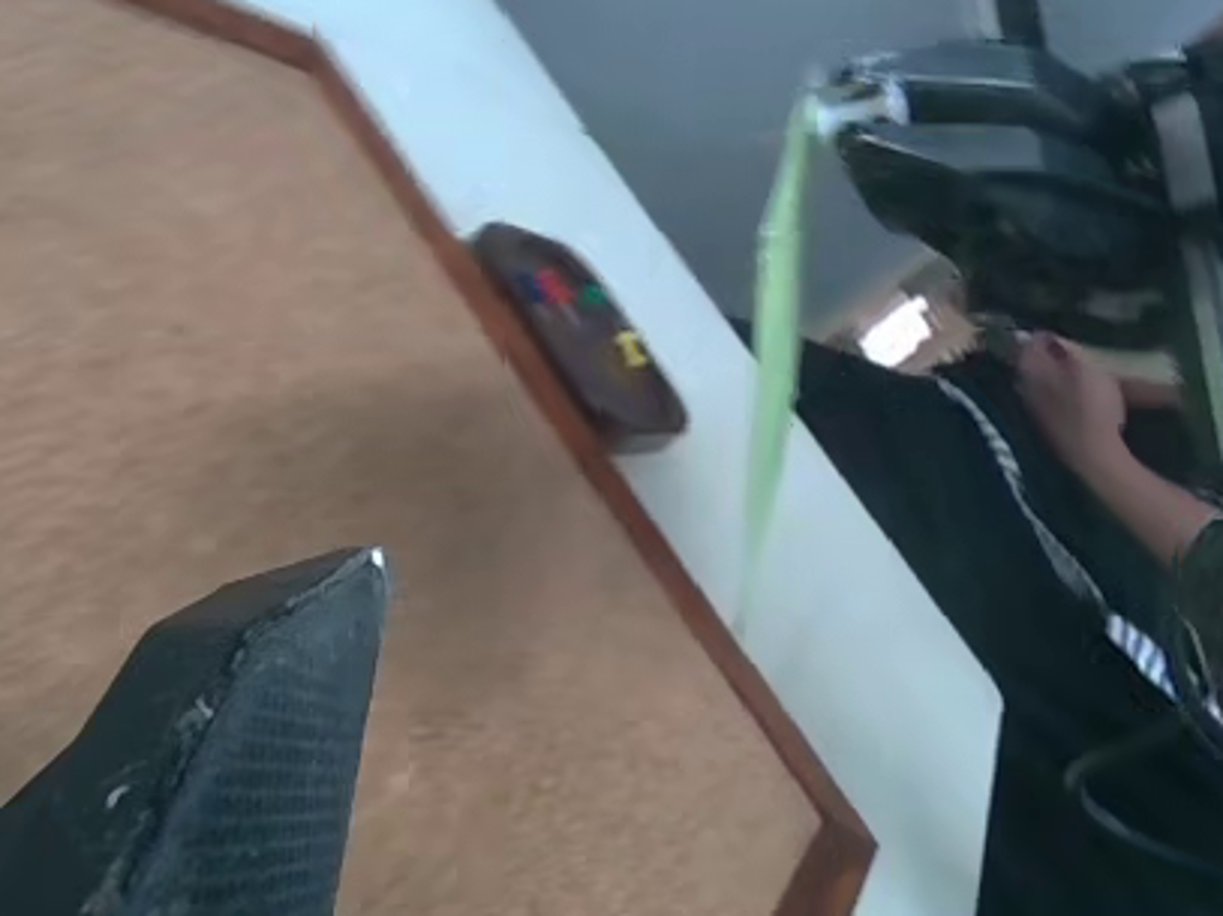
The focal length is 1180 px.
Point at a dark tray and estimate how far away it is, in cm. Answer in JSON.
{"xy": [584, 334], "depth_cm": 40.5}
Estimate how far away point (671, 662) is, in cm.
29.8
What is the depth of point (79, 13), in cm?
26.1
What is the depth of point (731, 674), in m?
0.322
